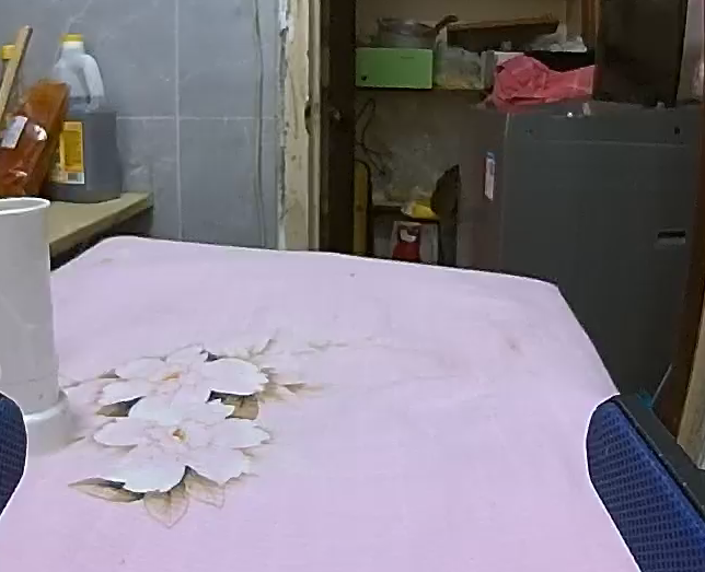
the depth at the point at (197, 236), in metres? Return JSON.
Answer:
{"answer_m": 1.039}
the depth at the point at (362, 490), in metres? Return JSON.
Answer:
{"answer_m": 0.312}
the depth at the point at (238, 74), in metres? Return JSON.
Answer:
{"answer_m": 0.963}
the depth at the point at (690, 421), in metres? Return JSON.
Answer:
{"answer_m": 1.109}
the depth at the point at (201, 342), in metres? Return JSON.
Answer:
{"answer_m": 0.473}
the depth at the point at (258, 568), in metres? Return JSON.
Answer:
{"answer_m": 0.255}
